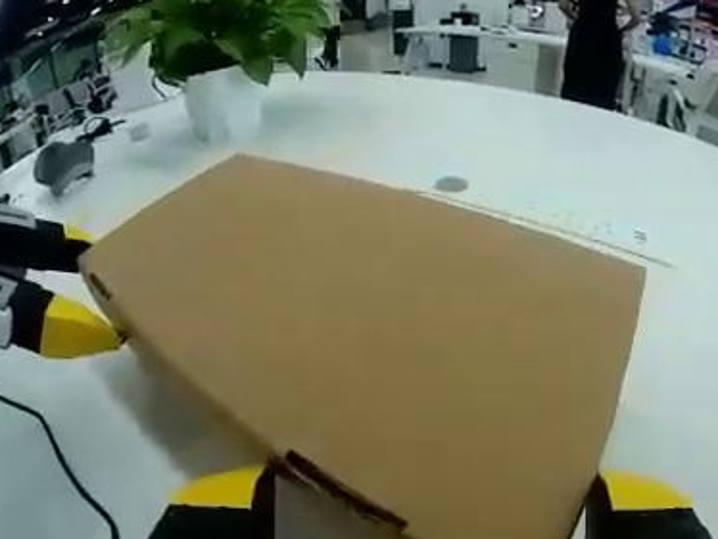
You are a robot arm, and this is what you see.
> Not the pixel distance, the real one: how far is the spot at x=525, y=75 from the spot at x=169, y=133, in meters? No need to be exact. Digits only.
2.67
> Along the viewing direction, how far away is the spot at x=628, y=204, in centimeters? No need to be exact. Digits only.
39
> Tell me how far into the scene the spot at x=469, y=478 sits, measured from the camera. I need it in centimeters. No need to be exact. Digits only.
9
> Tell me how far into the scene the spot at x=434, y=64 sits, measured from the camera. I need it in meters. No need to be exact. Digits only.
4.44
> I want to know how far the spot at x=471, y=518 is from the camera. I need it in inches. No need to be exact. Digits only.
3
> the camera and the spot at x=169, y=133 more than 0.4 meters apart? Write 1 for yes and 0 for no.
1
